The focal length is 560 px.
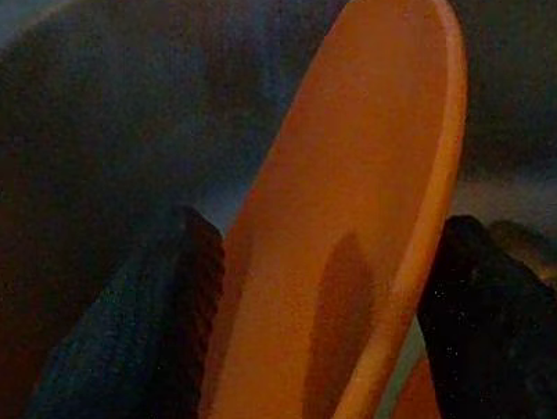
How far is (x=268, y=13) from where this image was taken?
27.8 cm

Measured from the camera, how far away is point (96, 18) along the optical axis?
0.247 meters

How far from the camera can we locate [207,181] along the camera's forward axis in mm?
310

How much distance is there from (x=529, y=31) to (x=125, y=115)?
215mm

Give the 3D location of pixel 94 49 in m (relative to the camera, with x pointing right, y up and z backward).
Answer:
(-0.083, 0.072, -0.247)

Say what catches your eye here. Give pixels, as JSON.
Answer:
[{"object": "upright orange plate", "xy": [349, 231]}]

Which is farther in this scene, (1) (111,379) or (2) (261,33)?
(2) (261,33)

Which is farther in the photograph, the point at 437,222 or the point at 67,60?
the point at 67,60

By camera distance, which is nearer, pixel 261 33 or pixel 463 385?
pixel 463 385

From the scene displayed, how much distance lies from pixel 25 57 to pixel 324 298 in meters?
0.165

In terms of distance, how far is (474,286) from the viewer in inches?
3.04

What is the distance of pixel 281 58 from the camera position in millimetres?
290

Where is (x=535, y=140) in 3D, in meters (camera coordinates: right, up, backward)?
(0.157, 0.042, -0.334)

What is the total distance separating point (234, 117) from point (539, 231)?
20.1cm

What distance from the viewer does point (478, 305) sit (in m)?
0.075

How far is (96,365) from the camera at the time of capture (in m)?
0.063

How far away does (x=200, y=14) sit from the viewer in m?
0.271

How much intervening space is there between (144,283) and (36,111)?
0.565ft
